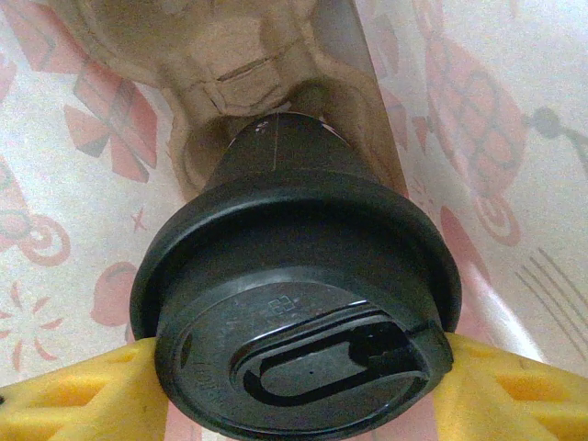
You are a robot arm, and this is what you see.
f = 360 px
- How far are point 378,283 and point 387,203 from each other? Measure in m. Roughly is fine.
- 0.02 m
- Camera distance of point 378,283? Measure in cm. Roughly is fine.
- 7 cm
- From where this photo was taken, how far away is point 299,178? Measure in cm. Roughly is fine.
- 8 cm
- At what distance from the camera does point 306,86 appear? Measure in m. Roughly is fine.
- 0.15 m
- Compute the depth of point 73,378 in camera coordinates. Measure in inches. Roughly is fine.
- 3 in
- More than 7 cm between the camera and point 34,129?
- yes
